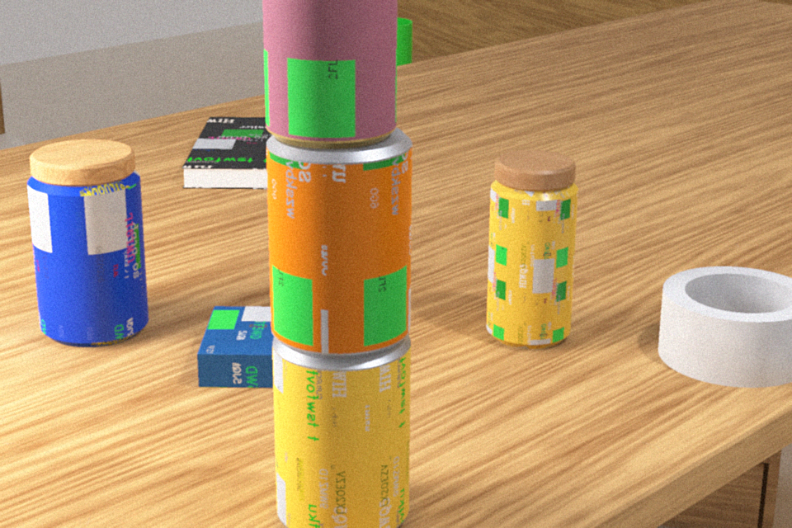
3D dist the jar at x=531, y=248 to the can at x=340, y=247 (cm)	30
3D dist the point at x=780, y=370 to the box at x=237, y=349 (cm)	37
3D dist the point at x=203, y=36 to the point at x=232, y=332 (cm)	583
